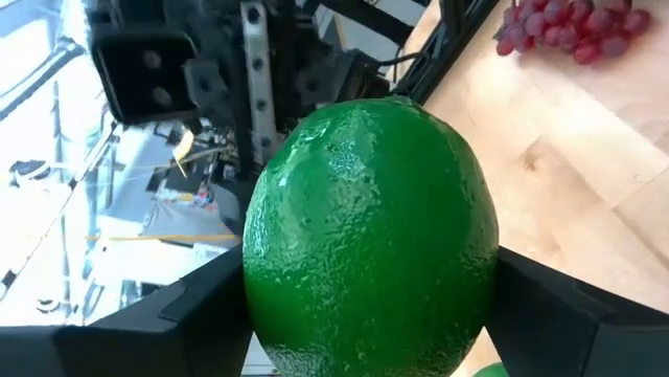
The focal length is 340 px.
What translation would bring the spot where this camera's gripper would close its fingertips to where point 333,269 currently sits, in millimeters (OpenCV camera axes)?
(-11, -3, -41)

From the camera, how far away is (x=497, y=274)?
0.086 m

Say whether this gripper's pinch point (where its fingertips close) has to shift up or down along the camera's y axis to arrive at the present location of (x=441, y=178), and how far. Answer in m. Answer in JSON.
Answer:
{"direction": "up", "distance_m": 0.022}

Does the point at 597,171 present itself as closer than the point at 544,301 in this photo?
No

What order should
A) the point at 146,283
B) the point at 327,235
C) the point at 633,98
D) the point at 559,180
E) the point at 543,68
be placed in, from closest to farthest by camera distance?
the point at 327,235, the point at 633,98, the point at 559,180, the point at 543,68, the point at 146,283

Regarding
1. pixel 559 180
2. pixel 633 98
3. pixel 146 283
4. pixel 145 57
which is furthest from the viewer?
pixel 146 283

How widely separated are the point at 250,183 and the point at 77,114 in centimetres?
496.0

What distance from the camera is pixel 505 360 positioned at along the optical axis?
8.5 cm

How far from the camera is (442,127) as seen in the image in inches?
3.24

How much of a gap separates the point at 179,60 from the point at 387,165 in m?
0.149

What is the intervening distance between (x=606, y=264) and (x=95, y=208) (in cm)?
494.7

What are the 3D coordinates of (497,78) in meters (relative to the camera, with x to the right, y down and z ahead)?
(0.188, -0.134, 0.396)

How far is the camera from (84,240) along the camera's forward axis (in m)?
3.926

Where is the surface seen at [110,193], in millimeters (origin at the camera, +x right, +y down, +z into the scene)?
(-2842, 18, 4203)

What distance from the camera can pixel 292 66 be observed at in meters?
0.169

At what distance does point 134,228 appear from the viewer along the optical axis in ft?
14.035

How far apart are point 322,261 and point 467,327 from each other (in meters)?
0.037

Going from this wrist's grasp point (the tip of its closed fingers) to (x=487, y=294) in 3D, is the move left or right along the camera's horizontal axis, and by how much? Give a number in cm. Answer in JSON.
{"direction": "right", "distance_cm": 2.6}

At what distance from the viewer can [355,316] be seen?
6.9 centimetres

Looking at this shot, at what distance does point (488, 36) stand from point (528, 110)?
14.5 cm

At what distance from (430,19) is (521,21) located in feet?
0.901

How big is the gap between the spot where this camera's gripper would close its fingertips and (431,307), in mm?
41

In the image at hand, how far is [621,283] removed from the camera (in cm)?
23.2

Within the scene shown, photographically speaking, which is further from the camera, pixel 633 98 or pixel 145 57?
pixel 633 98

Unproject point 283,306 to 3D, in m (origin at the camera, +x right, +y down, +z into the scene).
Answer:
(-0.011, 0.025, 0.073)

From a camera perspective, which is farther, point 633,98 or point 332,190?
point 633,98

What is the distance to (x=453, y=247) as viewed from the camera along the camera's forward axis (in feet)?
0.234
